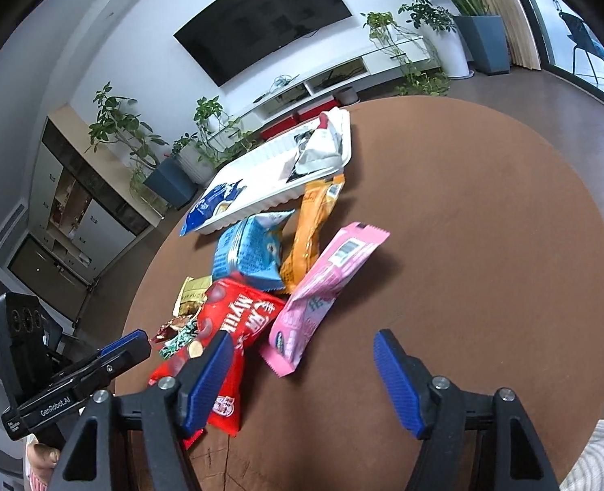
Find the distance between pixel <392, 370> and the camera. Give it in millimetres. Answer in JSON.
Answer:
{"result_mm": 83}
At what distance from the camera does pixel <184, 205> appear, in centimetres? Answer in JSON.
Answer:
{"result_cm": 251.9}
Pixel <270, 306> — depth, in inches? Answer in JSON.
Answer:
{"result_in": 7.5}
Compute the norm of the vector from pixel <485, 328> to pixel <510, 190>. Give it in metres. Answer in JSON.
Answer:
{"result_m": 0.138}
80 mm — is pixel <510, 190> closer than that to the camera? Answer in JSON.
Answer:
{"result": false}
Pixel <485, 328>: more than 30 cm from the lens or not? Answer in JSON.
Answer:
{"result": false}
